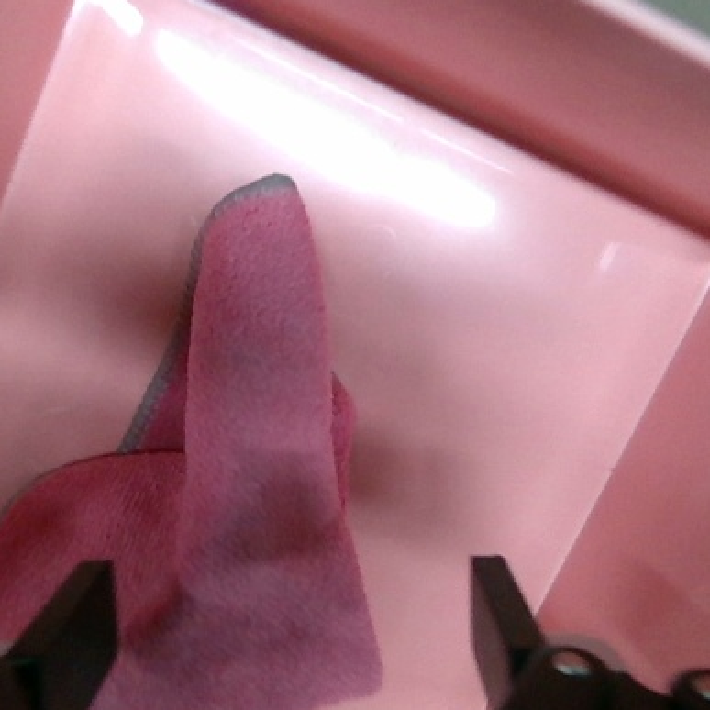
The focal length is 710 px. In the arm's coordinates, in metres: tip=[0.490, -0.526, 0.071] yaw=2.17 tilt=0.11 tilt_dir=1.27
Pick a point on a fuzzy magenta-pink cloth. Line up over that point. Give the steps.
Fuzzy magenta-pink cloth: at (246, 501)
Where the gripper would land: (294, 546)
Gap right in the picture ≈ -0.012 m
Gap up in the picture ≈ 0.012 m
Picture right, in the arm's axes = (cos(yaw), sin(yaw)) = (cos(2.17), sin(2.17)) = (-0.564, 0.826)
Picture up, in the arm's axes = (-sin(yaw), cos(yaw)) = (-0.826, -0.564)
Move = gap right · picture right + gap up · picture up = -0.012 · (-0.564, 0.826) + 0.012 · (-0.826, -0.564) = (-0.003, -0.017) m
New position = tip + move = (0.490, -0.526) + (-0.003, -0.017) = (0.487, -0.543) m
Distance to move = √((-0.003)² + (-0.017)²) = 0.017 m
Lined up to begin with (within 0.02 m)? 0.017 < 0.02, so yes
